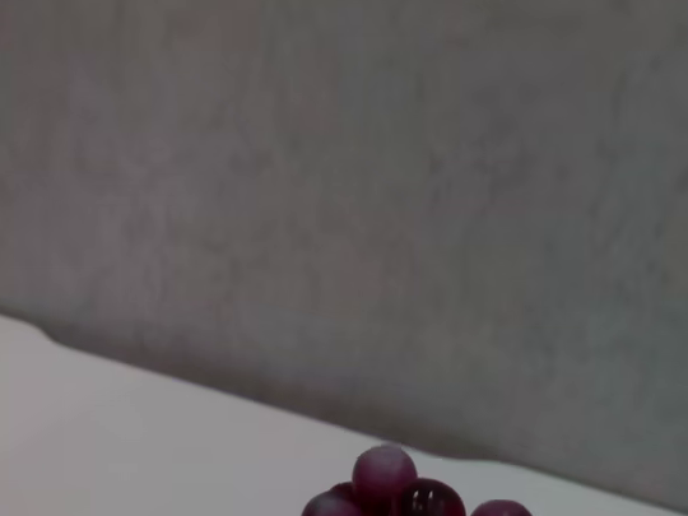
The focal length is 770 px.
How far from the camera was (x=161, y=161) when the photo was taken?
610 millimetres

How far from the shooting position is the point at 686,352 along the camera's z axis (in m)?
0.498

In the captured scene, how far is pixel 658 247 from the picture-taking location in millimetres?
493

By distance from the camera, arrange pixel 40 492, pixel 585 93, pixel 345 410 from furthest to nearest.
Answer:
pixel 345 410 > pixel 585 93 > pixel 40 492

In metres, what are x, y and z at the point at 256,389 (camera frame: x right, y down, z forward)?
(-0.070, 0.105, 0.617)

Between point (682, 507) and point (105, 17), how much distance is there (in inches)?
21.61

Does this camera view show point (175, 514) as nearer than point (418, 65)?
Yes

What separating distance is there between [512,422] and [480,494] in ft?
0.223

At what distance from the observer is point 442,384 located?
0.561 meters

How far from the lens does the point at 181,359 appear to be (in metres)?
0.637

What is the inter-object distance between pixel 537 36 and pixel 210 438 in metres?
0.338

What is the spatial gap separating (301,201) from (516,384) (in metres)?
0.204

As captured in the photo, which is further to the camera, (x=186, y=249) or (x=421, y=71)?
(x=186, y=249)

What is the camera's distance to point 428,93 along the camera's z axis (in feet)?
1.722

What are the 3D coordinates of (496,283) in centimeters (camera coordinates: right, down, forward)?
(10.5, 1.8, 53.3)

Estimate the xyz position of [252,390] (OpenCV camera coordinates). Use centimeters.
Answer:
(-7.3, 10.7, 61.8)

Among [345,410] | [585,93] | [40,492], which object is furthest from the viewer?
[345,410]

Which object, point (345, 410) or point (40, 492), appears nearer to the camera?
point (40, 492)

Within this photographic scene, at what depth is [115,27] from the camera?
60.3 centimetres

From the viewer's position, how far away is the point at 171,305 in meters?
0.631

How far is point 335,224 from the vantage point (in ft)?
1.859

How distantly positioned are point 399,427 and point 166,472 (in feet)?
0.615

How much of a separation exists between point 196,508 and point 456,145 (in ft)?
0.933
